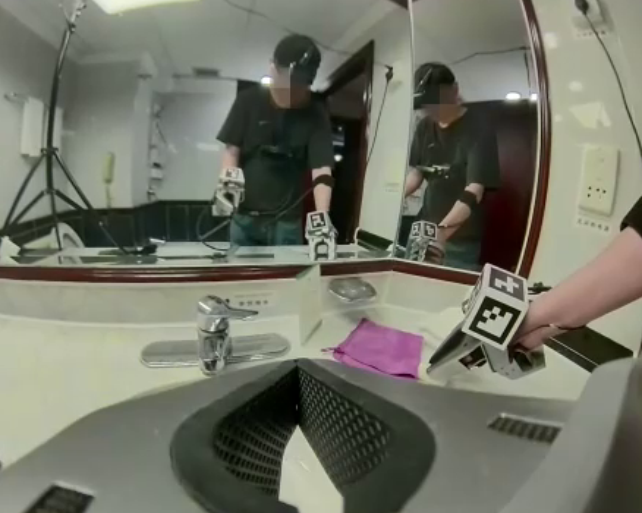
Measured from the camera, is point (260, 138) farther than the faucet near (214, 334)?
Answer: yes
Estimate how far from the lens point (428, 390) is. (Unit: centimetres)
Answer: About 7.7 cm.
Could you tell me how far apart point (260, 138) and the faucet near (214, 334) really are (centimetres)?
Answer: It comes to 81.9 cm.
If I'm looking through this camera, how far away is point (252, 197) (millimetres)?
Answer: 944 mm, roughly.
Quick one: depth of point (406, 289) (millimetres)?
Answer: It's 590 mm away.
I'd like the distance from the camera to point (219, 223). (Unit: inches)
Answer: I'd estimate 91.4 in.
